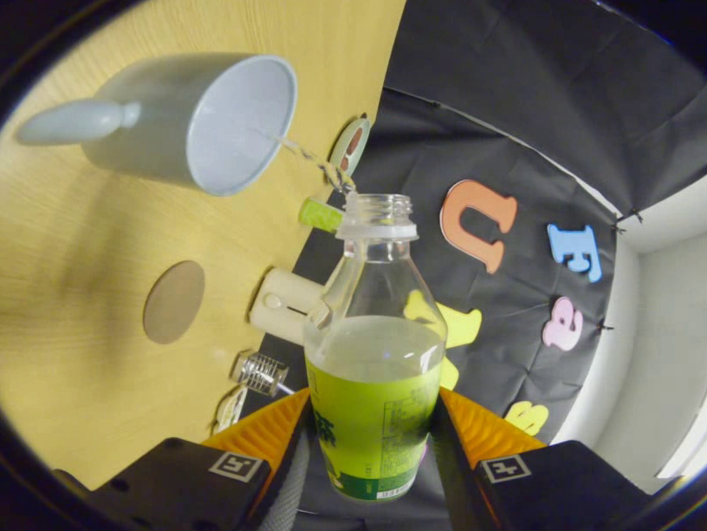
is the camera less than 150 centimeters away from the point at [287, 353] Yes
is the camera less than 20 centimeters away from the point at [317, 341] Yes
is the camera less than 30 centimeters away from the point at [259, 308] No
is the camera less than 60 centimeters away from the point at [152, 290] Yes
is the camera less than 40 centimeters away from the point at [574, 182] No
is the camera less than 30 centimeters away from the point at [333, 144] No
